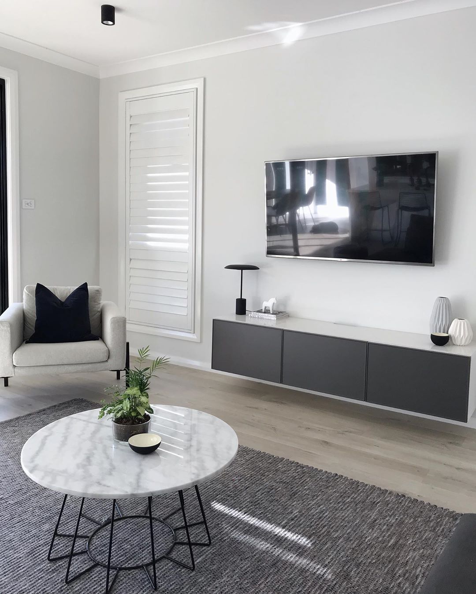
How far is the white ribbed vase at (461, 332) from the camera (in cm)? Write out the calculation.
Opposite edges: (460, 318), (460, 346)
Real size ≈ 17.0 cm
Size in the image = 346 - 318 = 28 px
Focal length ≈ 530 px
Depth = focal length · real size / size in the image = 530 · 17.0 / 28 = 321.8 cm
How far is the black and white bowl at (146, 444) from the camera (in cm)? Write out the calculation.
Opposite edges: (127, 442), (161, 440)
Real size ≈ 12.5 cm
Size in the image = √((161 - 127)² + (442 - 440)²) = 34 px
Depth = focal length · real size / size in the image = 530 · 12.5 / 34 = 194.9 cm
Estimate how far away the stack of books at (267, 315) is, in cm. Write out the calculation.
Opposite edges: (246, 313), (287, 316)
Real size ≈ 31.1 cm
Size in the image = √((287 - 246)² + (316 - 313)²) = 41 px
Depth = focal length · real size / size in the image = 530 · 31.1 / 41 = 402.0 cm
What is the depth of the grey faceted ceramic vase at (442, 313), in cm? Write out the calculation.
Opposite edges: (444, 296), (438, 333)
Real size ≈ 23.4 cm
Size in the image = √((444 - 438)² + (333 - 296)²) = 37 px
Depth = focal length · real size / size in the image = 530 · 23.4 / 37 = 335.2 cm
